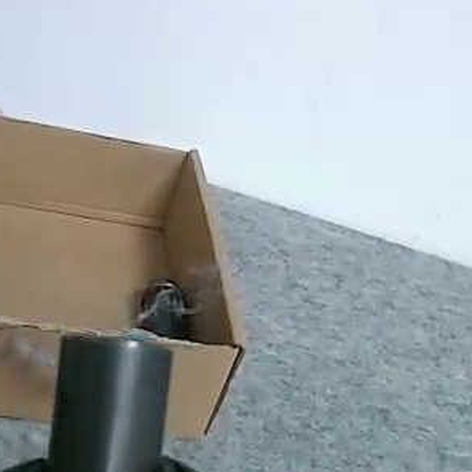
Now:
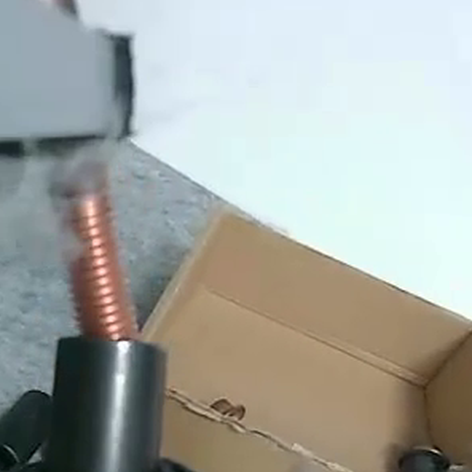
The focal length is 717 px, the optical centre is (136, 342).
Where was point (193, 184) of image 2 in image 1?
out of view
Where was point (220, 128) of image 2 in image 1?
out of view
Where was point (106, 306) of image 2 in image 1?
moved
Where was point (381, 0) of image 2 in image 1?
out of view
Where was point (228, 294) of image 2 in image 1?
out of view
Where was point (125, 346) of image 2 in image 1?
moved
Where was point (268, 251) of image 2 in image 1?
out of view
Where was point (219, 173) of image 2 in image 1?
out of view
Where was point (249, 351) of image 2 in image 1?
out of view
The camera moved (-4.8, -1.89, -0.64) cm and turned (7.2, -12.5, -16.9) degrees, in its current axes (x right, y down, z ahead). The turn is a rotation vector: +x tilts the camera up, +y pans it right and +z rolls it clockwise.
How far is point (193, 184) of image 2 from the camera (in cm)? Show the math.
Match in image 1: out of view, so can't triangulate
Depth by eye ≈ 50.7 cm
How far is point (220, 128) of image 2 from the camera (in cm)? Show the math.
Match in image 1: out of view, so can't triangulate
Depth by eye ≈ 49.2 cm
